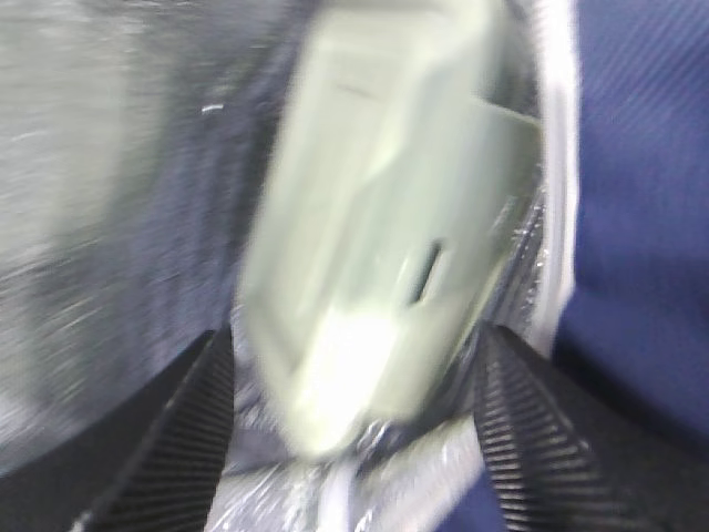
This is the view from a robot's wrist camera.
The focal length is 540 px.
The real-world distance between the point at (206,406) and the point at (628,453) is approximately 6.8 centimetres.
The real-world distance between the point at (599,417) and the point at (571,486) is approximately 1.3 centimetres.
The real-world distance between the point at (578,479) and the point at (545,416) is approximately 1.3 centimetres.
